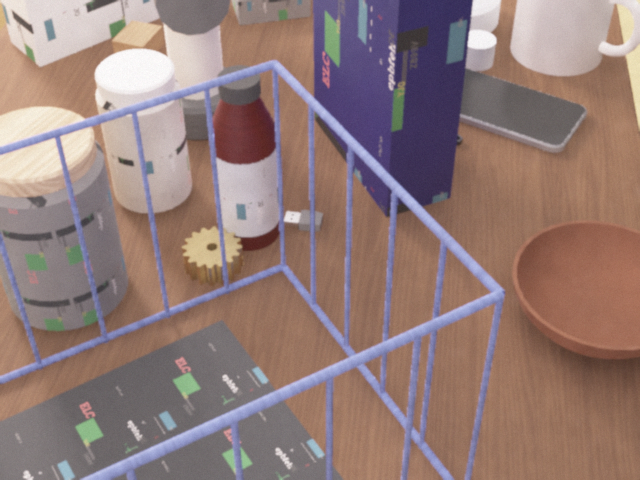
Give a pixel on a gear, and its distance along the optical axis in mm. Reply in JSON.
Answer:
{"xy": [209, 256], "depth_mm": 725}

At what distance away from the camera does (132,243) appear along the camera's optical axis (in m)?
0.764

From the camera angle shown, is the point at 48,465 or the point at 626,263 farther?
the point at 626,263

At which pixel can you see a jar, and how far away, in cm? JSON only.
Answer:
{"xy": [53, 226], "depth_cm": 62.4}

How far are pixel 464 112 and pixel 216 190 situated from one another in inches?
12.20

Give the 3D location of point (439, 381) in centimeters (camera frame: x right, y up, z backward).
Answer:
(8.2, -9.7, -66.2)

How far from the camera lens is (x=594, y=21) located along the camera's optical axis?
35.26 inches

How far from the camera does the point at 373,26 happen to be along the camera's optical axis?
700mm

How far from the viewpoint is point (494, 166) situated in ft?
2.728

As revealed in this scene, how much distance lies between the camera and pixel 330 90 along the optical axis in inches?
32.30

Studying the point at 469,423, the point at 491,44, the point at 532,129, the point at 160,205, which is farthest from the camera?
the point at 491,44

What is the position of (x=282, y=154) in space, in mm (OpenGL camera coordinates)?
(-33, 75, -845)

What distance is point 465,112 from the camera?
0.875 metres

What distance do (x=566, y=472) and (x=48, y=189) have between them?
0.371 meters

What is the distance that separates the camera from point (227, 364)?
635mm

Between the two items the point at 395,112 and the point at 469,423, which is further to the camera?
the point at 395,112

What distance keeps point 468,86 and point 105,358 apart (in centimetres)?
43.2

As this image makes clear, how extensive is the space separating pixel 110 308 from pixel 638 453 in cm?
37.5

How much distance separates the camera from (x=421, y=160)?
0.757 meters
